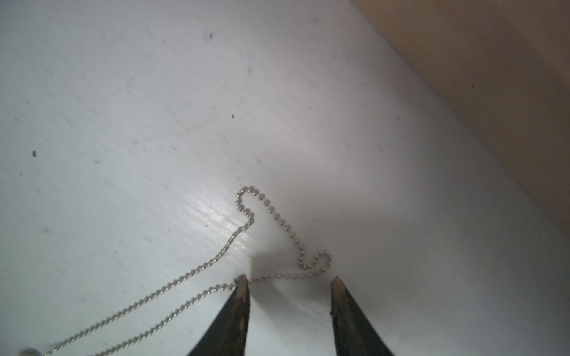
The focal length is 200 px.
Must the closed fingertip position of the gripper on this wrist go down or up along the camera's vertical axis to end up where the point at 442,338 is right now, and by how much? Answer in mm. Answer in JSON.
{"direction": "down", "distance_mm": 26}

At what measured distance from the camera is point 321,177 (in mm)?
92

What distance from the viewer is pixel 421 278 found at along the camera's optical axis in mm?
97

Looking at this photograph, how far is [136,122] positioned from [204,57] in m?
0.04

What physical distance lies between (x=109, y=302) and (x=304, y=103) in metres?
0.14

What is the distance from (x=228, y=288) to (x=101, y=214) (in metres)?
0.07

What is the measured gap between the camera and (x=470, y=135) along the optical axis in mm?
87

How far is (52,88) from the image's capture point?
9.1 cm

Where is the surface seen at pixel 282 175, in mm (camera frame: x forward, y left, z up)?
(93, 2, 1)

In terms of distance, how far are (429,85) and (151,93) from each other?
12.0 centimetres

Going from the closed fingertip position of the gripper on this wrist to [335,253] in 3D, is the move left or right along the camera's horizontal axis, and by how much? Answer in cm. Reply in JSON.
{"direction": "right", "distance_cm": 2.3}

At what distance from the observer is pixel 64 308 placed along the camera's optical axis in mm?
108

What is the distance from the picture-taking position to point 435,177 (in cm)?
9.0

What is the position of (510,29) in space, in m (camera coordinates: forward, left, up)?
(0.078, -0.088, 0.054)

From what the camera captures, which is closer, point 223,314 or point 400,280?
point 223,314

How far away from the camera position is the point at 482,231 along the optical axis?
92 mm

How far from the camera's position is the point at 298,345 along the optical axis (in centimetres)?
10.6

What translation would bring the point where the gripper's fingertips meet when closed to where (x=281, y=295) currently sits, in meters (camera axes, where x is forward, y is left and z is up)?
(0.007, 0.003, -0.006)

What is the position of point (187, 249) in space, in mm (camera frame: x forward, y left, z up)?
(100, 50, -34)

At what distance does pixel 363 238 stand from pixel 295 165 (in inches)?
1.81

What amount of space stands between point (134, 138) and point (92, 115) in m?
0.02

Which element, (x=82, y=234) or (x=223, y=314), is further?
(x=82, y=234)

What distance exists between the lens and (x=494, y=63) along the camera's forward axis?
0.08 m

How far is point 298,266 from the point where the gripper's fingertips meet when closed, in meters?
0.01
